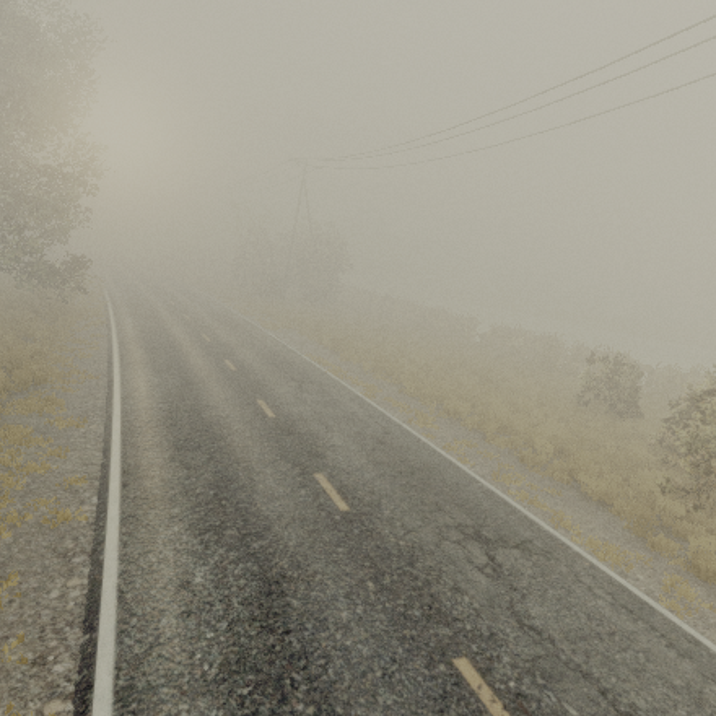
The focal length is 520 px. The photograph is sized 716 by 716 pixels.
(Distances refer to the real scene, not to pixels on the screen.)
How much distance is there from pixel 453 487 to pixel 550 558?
2622 mm

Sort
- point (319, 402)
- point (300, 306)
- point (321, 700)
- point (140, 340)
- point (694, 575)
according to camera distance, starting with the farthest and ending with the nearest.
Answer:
point (300, 306) → point (140, 340) → point (319, 402) → point (694, 575) → point (321, 700)

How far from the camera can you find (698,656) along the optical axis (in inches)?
264

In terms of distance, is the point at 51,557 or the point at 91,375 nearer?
the point at 51,557

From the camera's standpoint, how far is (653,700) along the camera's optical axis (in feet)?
19.1

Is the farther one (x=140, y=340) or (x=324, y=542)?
(x=140, y=340)

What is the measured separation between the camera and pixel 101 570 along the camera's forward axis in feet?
23.3

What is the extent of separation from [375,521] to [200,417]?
599 centimetres

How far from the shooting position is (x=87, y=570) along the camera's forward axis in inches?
284

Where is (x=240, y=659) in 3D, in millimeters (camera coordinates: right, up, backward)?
(-1258, -3230, -5766)

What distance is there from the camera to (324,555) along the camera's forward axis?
7766 mm

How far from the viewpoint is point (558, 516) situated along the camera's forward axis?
34.7ft

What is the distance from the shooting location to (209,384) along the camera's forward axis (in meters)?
15.9

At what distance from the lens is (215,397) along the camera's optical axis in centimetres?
1467

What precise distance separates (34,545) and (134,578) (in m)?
1.87

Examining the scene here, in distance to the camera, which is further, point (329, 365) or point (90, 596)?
point (329, 365)

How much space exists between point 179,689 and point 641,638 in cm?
568

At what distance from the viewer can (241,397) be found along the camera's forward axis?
14.9 m

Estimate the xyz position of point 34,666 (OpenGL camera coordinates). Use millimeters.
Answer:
(-3367, -3213, -5669)

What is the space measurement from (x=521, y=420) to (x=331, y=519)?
913cm

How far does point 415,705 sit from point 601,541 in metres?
5.91

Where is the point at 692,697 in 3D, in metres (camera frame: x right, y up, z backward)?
(3.78, -3.82, -5.97)

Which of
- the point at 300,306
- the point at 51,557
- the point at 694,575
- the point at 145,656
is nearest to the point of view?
the point at 145,656
